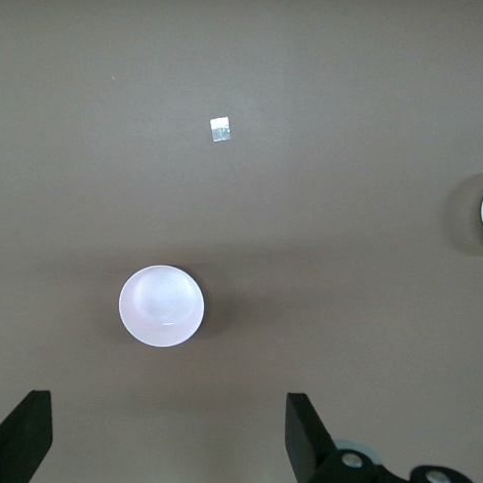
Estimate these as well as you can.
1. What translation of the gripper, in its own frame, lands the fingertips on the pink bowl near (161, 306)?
left 4.3 centimetres, down 6.1 centimetres, forward 43.4 centimetres
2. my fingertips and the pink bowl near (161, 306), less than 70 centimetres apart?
yes
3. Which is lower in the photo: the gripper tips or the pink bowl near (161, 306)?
the gripper tips
